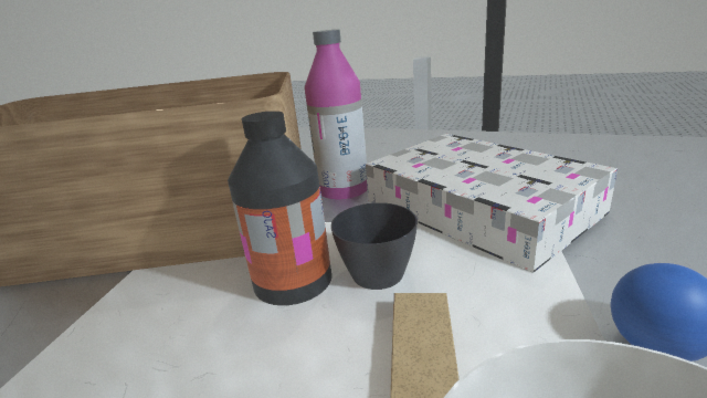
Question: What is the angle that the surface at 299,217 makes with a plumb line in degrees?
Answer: 0°

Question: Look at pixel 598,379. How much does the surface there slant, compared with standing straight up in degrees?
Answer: 7°

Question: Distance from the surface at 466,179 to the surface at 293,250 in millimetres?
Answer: 187 mm

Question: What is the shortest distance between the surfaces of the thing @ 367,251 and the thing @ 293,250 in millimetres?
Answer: 5 mm

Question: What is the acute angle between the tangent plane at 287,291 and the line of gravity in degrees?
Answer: 1°

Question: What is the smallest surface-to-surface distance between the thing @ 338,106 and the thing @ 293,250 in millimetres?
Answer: 129 mm

